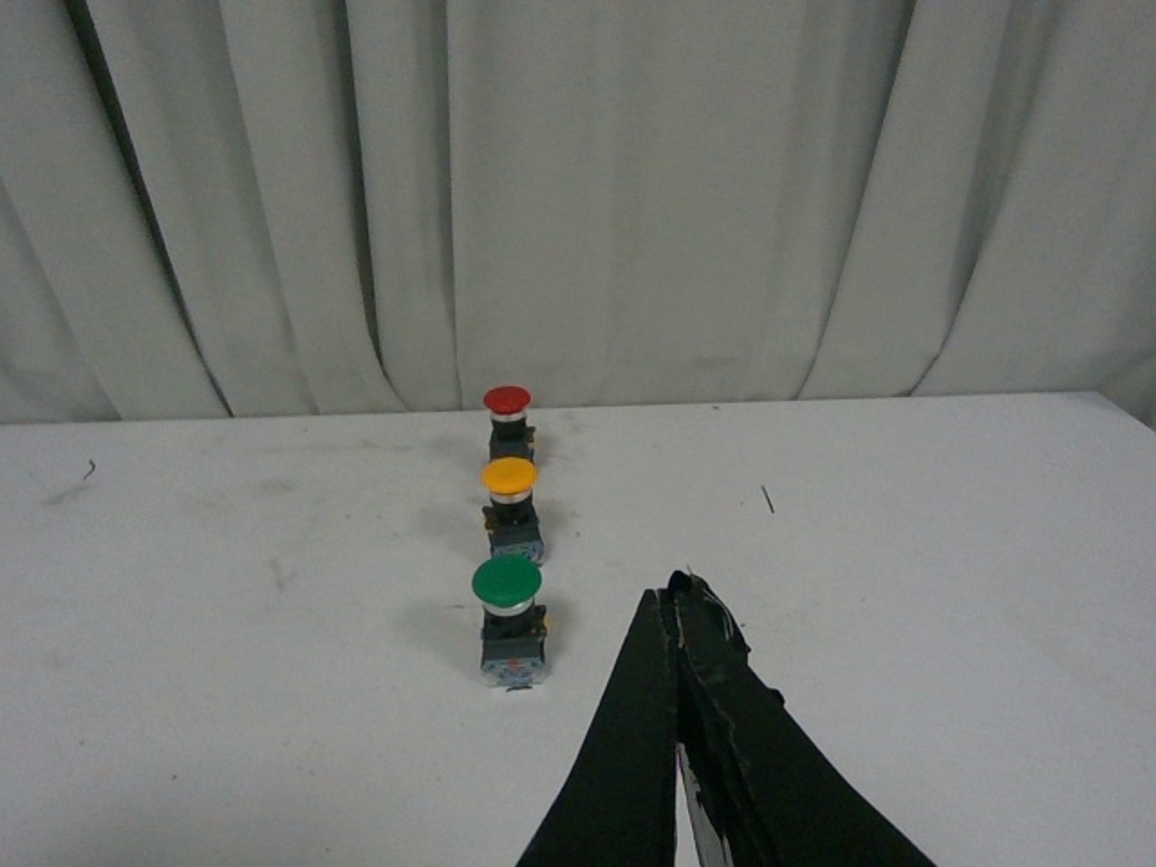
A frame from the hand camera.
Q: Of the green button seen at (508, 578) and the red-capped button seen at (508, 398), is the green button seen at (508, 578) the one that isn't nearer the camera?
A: no
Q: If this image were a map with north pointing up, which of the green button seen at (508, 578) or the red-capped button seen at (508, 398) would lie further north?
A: the red-capped button
